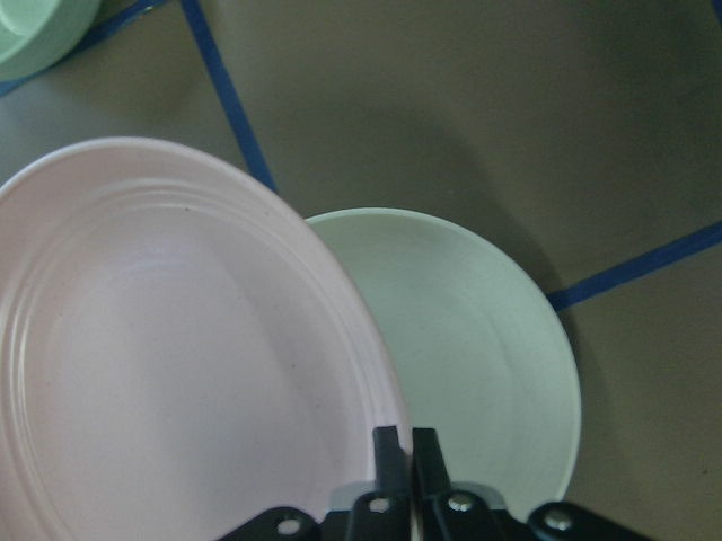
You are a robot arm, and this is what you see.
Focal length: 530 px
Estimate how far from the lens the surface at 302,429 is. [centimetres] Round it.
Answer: 18 centimetres
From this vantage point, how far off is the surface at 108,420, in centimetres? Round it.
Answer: 20 centimetres
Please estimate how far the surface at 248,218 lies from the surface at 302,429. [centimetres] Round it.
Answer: 7 centimetres
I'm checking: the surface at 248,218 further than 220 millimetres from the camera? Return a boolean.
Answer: false
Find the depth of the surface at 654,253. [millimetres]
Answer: 258 millimetres
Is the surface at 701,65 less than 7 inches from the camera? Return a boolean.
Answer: false
